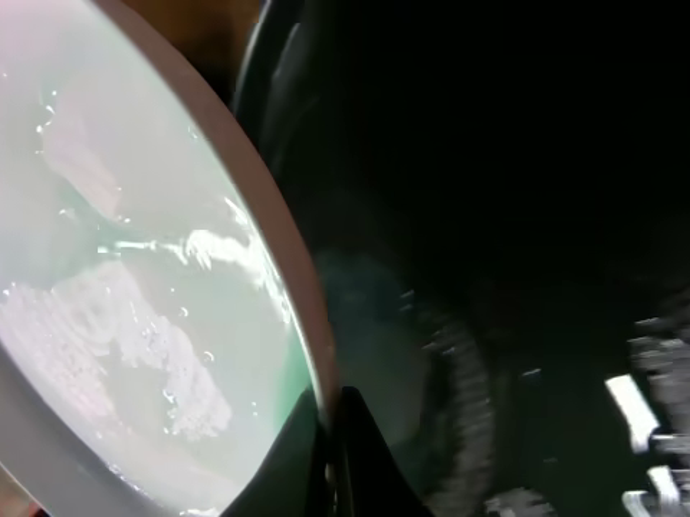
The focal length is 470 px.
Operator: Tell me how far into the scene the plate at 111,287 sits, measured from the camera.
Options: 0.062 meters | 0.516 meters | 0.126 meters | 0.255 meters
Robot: 0.126 meters
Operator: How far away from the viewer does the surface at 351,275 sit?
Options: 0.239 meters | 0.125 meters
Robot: 0.239 meters
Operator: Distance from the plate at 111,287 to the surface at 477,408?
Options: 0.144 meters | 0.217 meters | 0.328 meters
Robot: 0.144 meters
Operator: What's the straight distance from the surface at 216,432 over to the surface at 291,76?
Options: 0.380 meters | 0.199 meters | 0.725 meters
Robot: 0.199 meters
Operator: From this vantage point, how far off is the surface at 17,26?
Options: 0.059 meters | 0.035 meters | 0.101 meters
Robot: 0.101 meters
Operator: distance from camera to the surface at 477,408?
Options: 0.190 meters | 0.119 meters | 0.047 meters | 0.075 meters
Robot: 0.190 meters
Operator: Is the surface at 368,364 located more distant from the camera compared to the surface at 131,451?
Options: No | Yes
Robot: Yes
